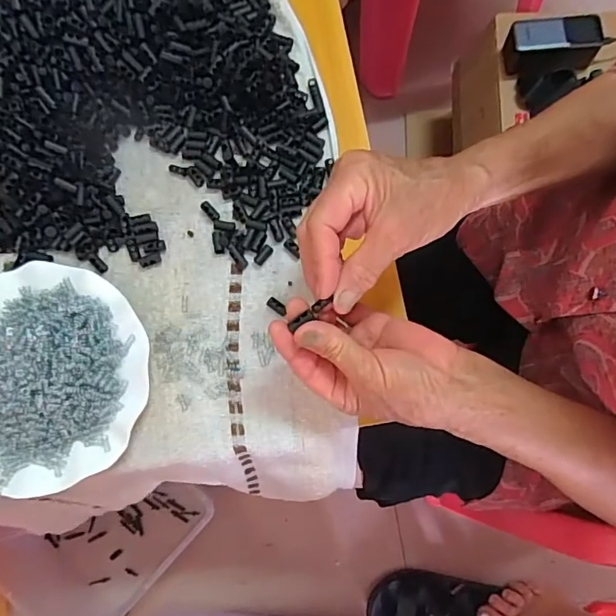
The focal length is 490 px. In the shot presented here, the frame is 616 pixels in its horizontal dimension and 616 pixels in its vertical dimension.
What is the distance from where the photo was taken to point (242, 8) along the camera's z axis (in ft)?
1.623

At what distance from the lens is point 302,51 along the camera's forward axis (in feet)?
1.597

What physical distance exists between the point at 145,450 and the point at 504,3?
1337 millimetres

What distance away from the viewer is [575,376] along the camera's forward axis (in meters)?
0.390

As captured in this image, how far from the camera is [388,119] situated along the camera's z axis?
1.028 meters

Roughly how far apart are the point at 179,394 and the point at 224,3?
14.56 inches

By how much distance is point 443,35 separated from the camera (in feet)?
4.197

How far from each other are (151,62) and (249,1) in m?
0.122

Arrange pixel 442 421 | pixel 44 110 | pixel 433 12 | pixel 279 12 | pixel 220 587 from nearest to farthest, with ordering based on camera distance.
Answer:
pixel 442 421 < pixel 44 110 < pixel 279 12 < pixel 220 587 < pixel 433 12

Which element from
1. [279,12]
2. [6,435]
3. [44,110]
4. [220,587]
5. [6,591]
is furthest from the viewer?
[220,587]

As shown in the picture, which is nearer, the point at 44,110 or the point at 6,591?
the point at 44,110

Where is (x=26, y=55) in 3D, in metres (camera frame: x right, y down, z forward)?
(-0.232, -0.207, 0.430)

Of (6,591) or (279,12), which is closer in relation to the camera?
(279,12)

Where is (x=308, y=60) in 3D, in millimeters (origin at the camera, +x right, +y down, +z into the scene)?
(1, -232, 486)

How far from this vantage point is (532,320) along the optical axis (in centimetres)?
42.6

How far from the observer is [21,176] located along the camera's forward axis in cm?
42.0

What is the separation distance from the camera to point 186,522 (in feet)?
2.753

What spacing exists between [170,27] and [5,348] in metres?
0.307

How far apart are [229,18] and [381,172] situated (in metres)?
0.278

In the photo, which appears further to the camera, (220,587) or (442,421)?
(220,587)

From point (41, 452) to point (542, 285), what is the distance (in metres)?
0.441

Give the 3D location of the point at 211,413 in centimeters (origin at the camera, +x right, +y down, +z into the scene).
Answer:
(-8.0, 8.8, 39.9)

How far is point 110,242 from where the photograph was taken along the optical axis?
0.440 m
